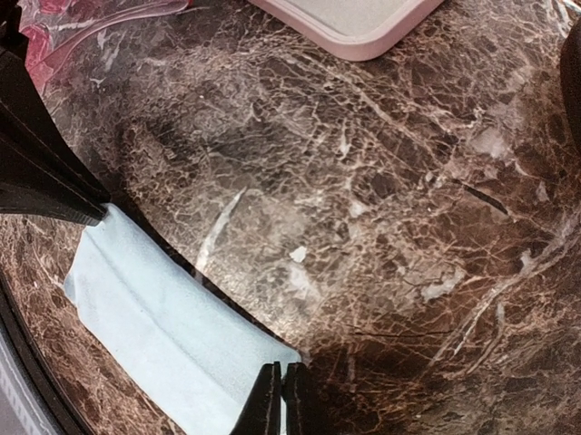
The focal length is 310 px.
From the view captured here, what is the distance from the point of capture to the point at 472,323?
84 millimetres

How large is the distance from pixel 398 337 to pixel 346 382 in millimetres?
24

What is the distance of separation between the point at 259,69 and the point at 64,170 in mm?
89

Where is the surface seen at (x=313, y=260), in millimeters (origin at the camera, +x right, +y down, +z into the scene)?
(11, 14, 103)

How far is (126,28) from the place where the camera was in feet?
0.48

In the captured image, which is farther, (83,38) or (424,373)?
(83,38)

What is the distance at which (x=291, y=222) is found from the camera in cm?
10.6

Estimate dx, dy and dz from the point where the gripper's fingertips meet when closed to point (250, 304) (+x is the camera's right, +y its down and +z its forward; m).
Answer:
(-0.012, -0.021, 0.016)

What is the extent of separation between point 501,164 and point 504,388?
77 millimetres

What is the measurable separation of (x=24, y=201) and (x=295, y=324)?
0.12 metres

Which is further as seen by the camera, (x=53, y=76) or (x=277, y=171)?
(x=53, y=76)

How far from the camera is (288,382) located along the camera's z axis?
0.293ft

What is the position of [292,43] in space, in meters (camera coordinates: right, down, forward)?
(0.004, -0.069, 0.110)

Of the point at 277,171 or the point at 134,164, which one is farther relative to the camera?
the point at 134,164

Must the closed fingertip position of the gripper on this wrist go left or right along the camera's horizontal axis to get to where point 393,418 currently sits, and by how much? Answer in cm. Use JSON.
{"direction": "right", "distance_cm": 3.9}

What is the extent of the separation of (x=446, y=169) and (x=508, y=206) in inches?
0.98

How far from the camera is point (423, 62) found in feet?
0.31

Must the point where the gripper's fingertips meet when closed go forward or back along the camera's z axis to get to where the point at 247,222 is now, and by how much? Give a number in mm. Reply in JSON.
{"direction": "forward", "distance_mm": 18}

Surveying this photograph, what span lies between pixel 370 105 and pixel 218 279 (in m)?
0.08

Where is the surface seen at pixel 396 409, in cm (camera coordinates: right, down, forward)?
(4.0, 6.6, 8.9)

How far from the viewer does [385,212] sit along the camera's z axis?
0.314 ft

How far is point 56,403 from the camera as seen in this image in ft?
0.51

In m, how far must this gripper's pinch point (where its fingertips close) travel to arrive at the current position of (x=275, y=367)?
0.008

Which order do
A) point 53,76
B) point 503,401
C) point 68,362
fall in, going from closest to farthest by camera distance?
point 503,401
point 68,362
point 53,76

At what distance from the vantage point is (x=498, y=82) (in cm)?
8.4

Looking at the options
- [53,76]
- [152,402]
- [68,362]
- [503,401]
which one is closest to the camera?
[503,401]

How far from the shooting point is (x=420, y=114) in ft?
0.31
